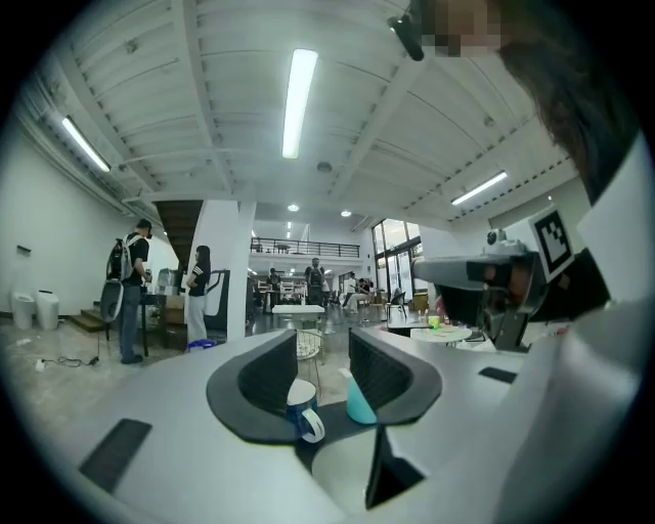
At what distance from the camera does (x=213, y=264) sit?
228.0cm

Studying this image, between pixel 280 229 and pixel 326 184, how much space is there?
327.0 centimetres

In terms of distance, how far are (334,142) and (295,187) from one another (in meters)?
1.144

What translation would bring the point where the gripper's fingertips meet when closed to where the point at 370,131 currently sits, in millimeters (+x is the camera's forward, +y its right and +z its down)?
(1278, 490, -1449)

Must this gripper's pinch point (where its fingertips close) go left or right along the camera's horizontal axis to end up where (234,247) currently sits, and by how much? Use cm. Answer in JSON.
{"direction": "left", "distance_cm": 139.1}

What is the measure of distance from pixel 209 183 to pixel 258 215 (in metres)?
2.391

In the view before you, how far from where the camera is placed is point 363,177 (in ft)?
7.817

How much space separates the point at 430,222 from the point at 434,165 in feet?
6.816

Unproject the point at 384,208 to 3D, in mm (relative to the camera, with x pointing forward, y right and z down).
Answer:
(3154, 1271, -1076)

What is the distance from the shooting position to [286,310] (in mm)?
1931

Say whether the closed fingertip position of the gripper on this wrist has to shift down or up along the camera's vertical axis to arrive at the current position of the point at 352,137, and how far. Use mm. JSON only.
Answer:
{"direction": "up", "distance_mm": 1557}

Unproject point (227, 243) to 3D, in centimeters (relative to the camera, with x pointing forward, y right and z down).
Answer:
(243.0, -171.9, -25.4)

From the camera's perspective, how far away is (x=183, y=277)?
98.34 inches

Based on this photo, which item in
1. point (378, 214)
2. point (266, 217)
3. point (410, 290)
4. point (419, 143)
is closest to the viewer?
point (419, 143)

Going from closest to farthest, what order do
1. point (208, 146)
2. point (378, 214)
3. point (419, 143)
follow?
point (208, 146)
point (419, 143)
point (378, 214)

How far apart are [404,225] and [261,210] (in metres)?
5.242

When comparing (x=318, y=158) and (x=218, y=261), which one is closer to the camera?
(x=318, y=158)

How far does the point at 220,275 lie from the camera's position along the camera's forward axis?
7.607ft

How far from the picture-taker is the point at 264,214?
181.89 inches

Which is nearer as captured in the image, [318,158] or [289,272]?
[318,158]

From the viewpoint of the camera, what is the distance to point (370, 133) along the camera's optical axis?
1405mm

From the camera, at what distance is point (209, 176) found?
2.067 metres

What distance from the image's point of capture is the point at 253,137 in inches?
60.92

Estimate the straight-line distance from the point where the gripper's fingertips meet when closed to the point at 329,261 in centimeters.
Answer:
562.4

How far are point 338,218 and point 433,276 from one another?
19.233ft

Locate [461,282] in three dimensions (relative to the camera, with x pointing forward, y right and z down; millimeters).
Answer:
(108, 118, 22)

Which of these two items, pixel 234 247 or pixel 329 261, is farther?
pixel 329 261
